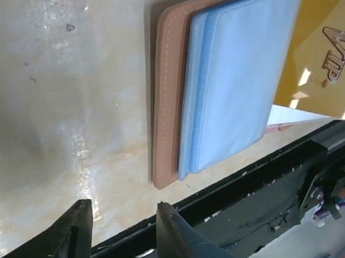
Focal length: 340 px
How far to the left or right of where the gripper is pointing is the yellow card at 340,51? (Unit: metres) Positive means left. -0.111
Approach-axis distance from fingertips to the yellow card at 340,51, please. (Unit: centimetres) 7.5
